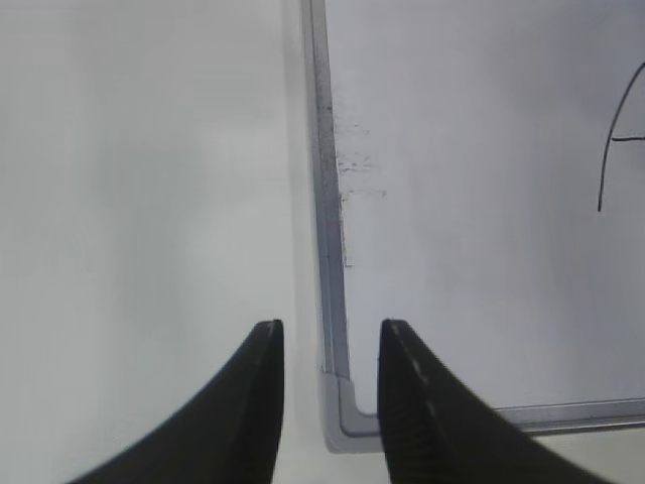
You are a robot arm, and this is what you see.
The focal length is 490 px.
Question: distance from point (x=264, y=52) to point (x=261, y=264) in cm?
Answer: 16.1 centimeters

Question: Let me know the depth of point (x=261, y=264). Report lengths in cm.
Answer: 34.0 centimeters

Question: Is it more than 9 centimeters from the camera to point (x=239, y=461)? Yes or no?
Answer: no

